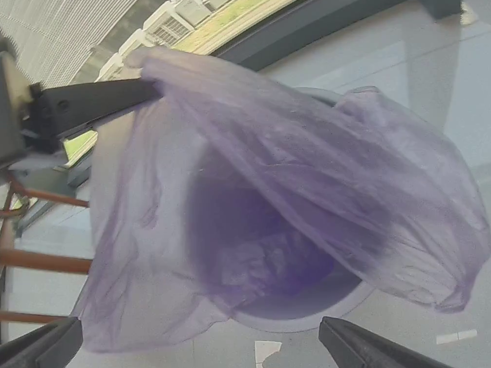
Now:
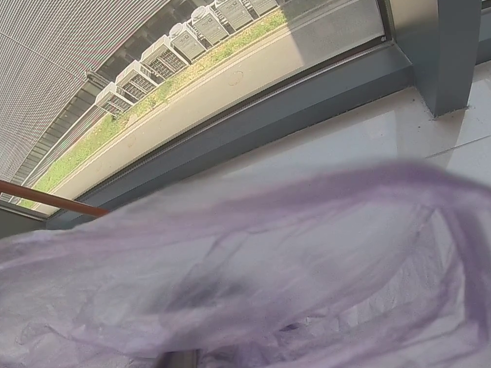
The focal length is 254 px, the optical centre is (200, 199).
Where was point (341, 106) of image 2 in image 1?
[351, 14]
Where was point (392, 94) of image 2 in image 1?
[395, 4]
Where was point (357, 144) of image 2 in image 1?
[368, 44]
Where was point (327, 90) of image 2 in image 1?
[338, 1]
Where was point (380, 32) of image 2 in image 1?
out of view
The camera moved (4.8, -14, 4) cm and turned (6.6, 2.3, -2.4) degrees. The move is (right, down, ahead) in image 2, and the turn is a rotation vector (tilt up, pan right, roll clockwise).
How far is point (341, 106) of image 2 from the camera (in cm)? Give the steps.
Match in image 1: (351, 14)
Lens distortion: too large to triangulate
Depth by eye ≈ 39.6 cm
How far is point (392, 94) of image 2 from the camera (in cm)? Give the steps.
Match in image 1: (395, 4)
Lens distortion: too large to triangulate
Depth by eye ≈ 35.7 cm
